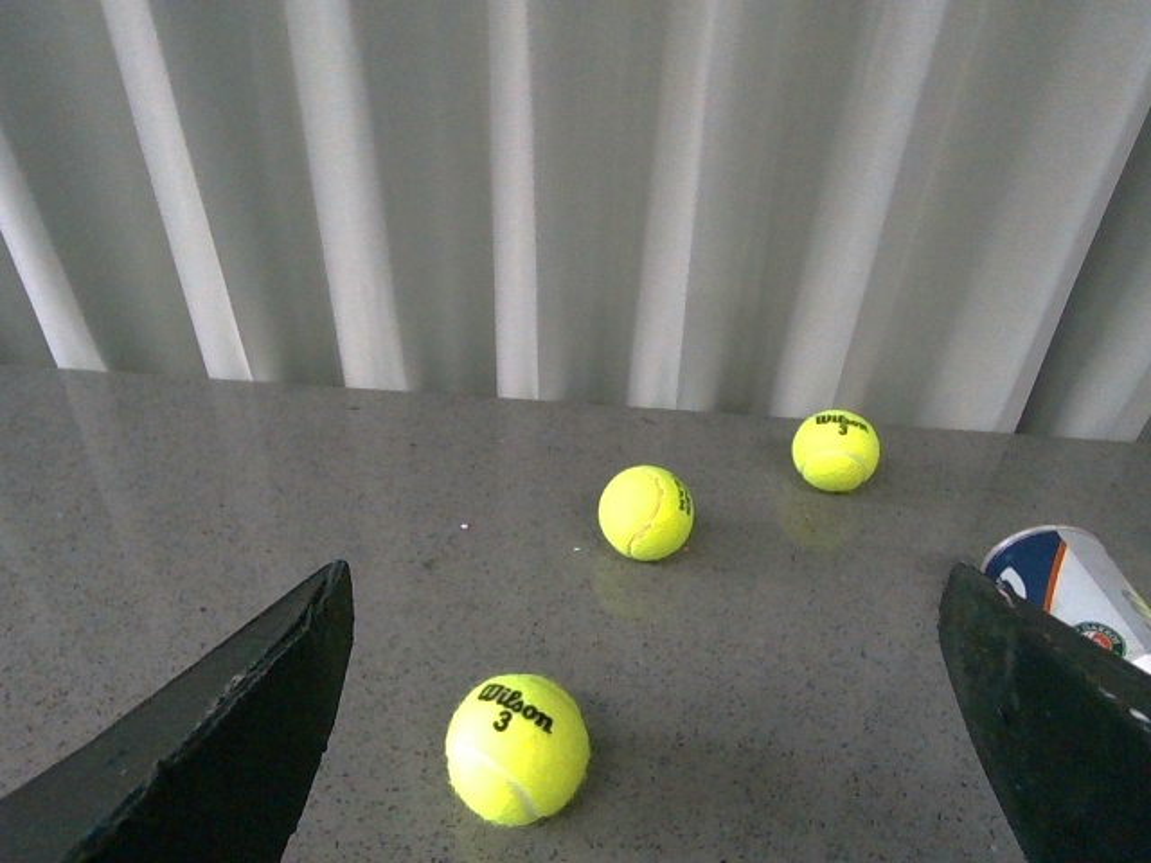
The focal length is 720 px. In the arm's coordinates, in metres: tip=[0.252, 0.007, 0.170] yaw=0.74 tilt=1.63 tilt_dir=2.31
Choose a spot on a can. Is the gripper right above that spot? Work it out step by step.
Can: pixel (1070, 583)
Spot straight below the gripper: below the picture
Offset right in the picture ≈ 0.243 m
Offset up in the picture ≈ 0.204 m
Picture right, in the arm's axes = (cos(yaw), sin(yaw)) = (cos(0.74), sin(0.74)) = (0.738, 0.674)
Picture up, in the arm's axes = (-sin(yaw), cos(yaw)) = (-0.674, 0.738)
Move = offset right × picture right + offset up × picture up = 0.243 × (0.738, 0.674) + 0.204 × (-0.674, 0.738) = (0.042, 0.314) m
Target = tip + move = (0.252, 0.007) + (0.042, 0.314) = (0.294, 0.321) m
Length of the move = √(0.042² + 0.314²) = 0.317 m
Lined up (within 0.02 m)? 0.317 ≥ 0.02, so no
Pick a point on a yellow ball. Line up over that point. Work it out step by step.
Yellow ball: pixel (515, 748)
Spot straight below the gripper: below the picture
Offset right in the picture ≈ -0.030 m
Offset up in the picture ≈ 0.144 m
Picture right, in the arm's axes = (cos(yaw), sin(yaw)) = (cos(0.74), sin(0.74)) = (0.738, 0.674)
Picture up, in the arm's axes = (-sin(yaw), cos(yaw)) = (-0.674, 0.738)
Move = offset right × picture right + offset up × picture up = -0.030 × (0.738, 0.674) + 0.144 × (-0.674, 0.738) = (-0.119, 0.086) m
Target = tip + move = (0.252, 0.007) + (-0.119, 0.086) = (0.133, 0.093) m
Length of the move = √((-0.119)² + 0.086²) = 0.147 m
Lined up before moving (within 0.02 m)? 0.147 ≥ 0.02, so no
